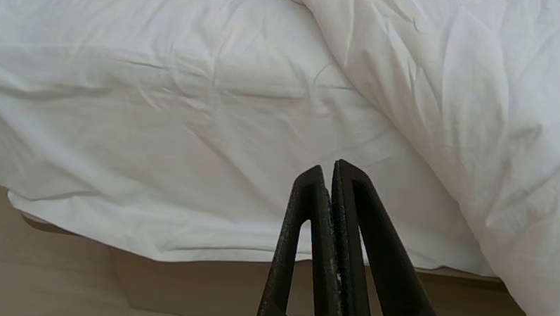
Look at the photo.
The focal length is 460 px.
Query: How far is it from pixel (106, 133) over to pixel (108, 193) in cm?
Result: 8.8 cm
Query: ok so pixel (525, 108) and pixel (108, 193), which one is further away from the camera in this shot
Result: pixel (108, 193)
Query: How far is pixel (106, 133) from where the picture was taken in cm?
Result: 55.2 cm
